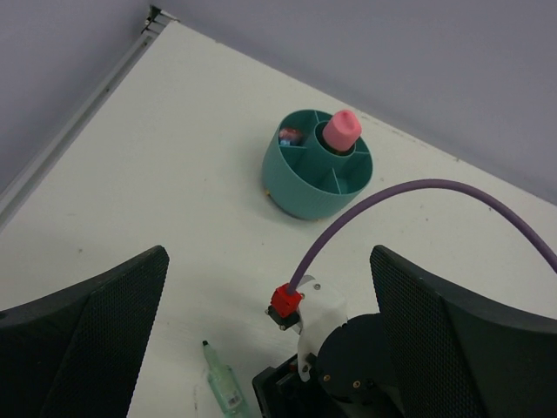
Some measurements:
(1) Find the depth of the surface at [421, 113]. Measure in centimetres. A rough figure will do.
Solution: 72 centimetres
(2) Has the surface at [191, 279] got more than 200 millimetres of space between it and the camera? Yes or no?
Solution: Yes
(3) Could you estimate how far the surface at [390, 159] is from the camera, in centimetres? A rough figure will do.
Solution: 66 centimetres
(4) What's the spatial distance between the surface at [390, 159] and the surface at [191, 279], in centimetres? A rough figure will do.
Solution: 45 centimetres
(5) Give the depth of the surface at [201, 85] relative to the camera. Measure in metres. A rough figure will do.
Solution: 0.58 metres
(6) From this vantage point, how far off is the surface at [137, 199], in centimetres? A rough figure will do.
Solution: 44 centimetres
